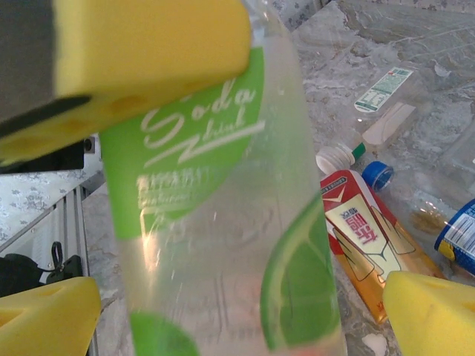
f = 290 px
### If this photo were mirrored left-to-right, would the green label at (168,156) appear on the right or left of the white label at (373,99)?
Right

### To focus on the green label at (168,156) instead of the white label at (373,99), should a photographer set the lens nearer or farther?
Nearer

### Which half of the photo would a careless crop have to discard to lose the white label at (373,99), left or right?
Right

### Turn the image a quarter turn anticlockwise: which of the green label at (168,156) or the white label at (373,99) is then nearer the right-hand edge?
The green label

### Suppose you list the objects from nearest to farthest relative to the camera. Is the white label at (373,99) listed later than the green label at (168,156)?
Yes

